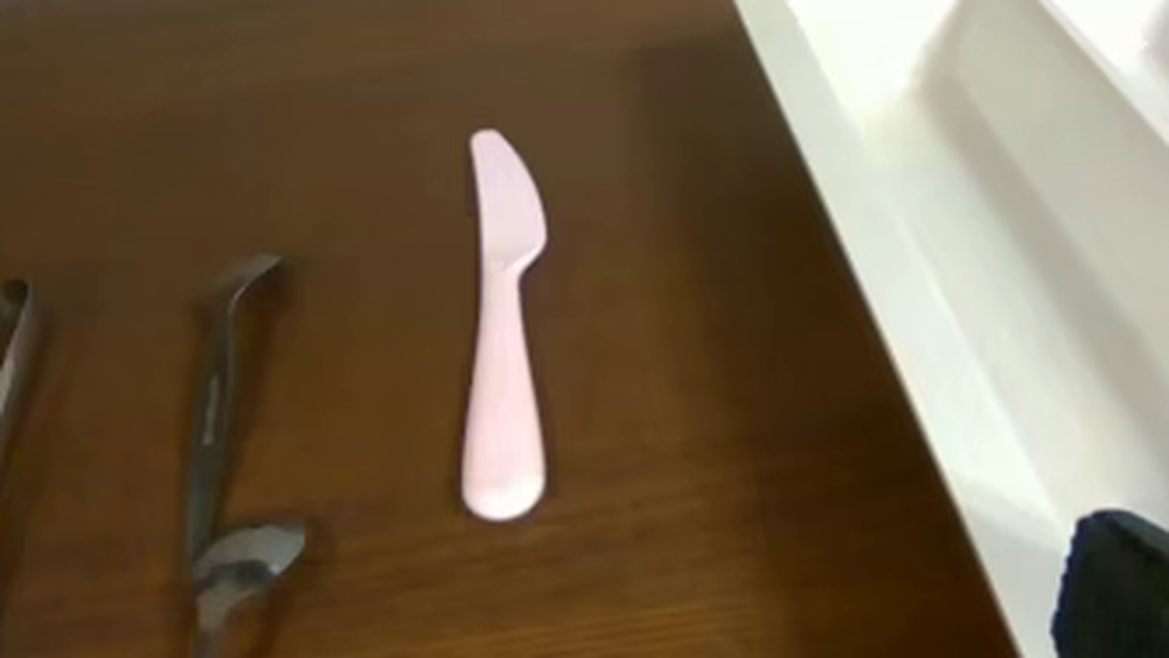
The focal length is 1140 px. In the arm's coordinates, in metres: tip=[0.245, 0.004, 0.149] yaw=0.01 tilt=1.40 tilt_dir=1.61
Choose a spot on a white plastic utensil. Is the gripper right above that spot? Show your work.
White plastic utensil: pixel (502, 470)
Spot straight below the gripper: below the picture
Gap right in the picture ~ -0.033 m
Gap up in the picture ~ 0.142 m
Picture right, in the arm's axes = (cos(yaw), sin(yaw)) = (cos(0.01), sin(0.01)) = (1.000, 0.010)
Picture up, in the arm's axes = (-sin(yaw), cos(yaw)) = (-0.010, 1.000)
Move = gap right * picture right + gap up * picture up = -0.033 * (1.000, 0.010) + 0.142 * (-0.010, 1.000) = (-0.034, 0.142) m
Goal = tip + move = (0.245, 0.004) + (-0.034, 0.142) = (0.211, 0.146) m
Distance to move = sqrt((-0.034)**2 + 0.142**2) = 0.146 m
Lined up (within 0.02 m)? 0.146 >= 0.02, so no
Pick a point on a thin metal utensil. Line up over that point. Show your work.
Thin metal utensil: pixel (222, 362)
Spot straight below the gripper: below the picture
Gap right in the picture ~ -0.123 m
Gap up in the picture ~ 0.196 m
Picture right, in the arm's axes = (cos(yaw), sin(yaw)) = (cos(0.01), sin(0.01)) = (1.000, 0.010)
Picture up, in the arm's axes = (-sin(yaw), cos(yaw)) = (-0.010, 1.000)
Move = gap right * picture right + gap up * picture up = -0.123 * (1.000, 0.010) + 0.196 * (-0.010, 1.000) = (-0.125, 0.195) m
Goal = tip + move = (0.245, 0.004) + (-0.125, 0.195) = (0.120, 0.199) m
Distance to move = sqrt((-0.125)**2 + 0.195**2) = 0.232 m
Lined up before the move (within 0.02 m)? 0.232 >= 0.02, so no
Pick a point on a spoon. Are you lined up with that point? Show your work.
Spoon: pixel (253, 554)
Spot straight below the gripper: below the picture
Gap right in the picture ~ -0.097 m
Gap up in the picture ~ 0.122 m
Picture right, in the arm's axes = (cos(yaw), sin(yaw)) = (cos(0.01), sin(0.01)) = (1.000, 0.010)
Picture up, in the arm's axes = (-sin(yaw), cos(yaw)) = (-0.010, 1.000)
Move = gap right * picture right + gap up * picture up = -0.097 * (1.000, 0.010) + 0.122 * (-0.010, 1.000) = (-0.098, 0.121) m
Goal = tip + move = (0.245, 0.004) + (-0.098, 0.121) = (0.147, 0.125) m
Distance to move = sqrt((-0.098)**2 + 0.121**2) = 0.156 m
Lined up (within 0.02 m)? 0.156 >= 0.02, so no
